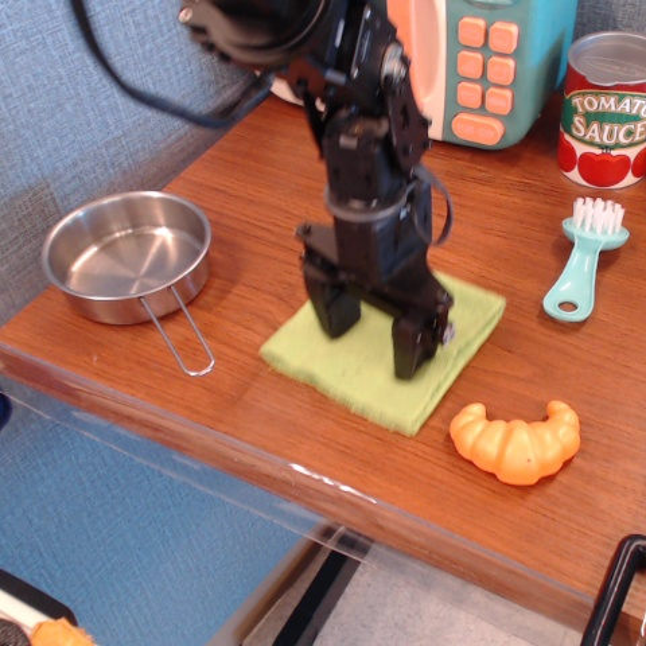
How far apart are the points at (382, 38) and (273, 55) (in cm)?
6.5
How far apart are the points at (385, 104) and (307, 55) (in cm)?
5.9
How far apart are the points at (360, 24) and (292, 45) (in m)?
0.051
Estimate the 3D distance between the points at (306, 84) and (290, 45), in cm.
5.3
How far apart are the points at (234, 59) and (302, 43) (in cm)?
5.1
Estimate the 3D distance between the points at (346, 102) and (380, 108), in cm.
1.4
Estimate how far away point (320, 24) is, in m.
0.260
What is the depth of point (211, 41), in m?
0.286
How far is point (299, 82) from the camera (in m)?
0.316
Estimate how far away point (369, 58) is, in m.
0.310
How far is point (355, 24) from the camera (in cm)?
30.5
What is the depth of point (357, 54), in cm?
30.4
